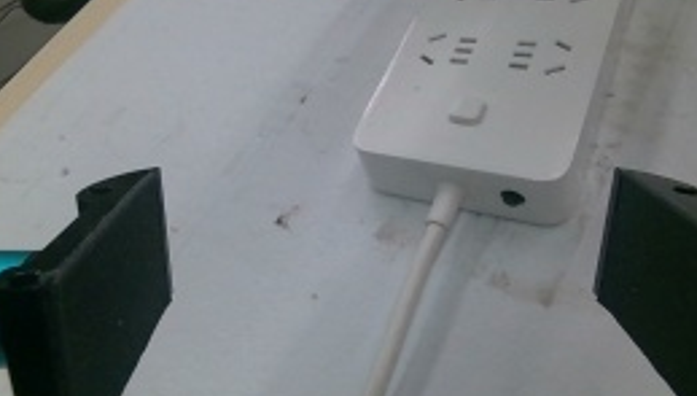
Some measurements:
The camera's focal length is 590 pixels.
How far off is the surface at (160, 25) from whoever took this picture (metres)? No need to be exact. -> 0.40m.
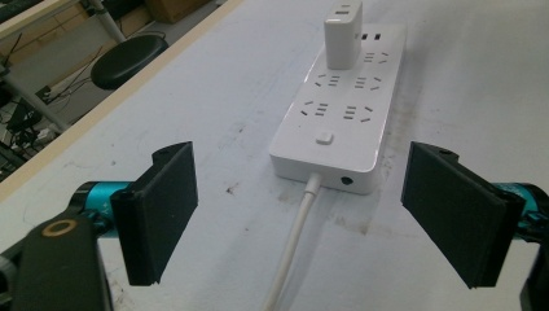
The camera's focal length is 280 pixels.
How far off is the surface at (247, 126) from whoever took this picture (metres)? No need to be exact. -> 0.31m.
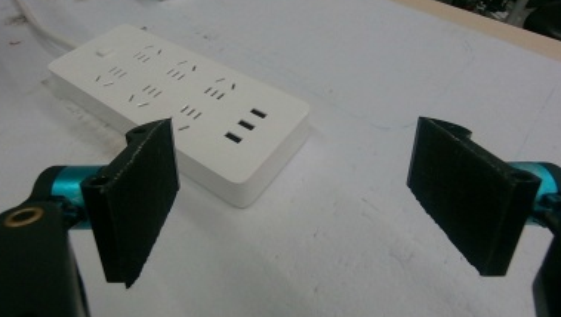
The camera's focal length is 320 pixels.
How far off is the surface at (267, 188) from whoever took this picture (metres)? No need to be exact. -> 0.22m.
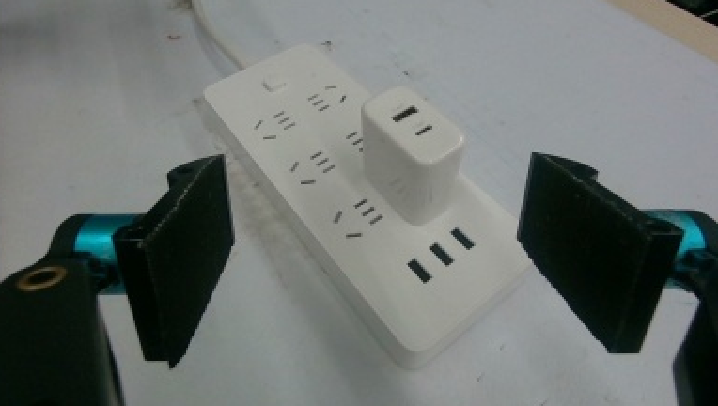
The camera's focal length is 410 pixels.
How far off is the surface at (624, 192) from whoever took this picture (metres)? No need to be exact. -> 0.25m.
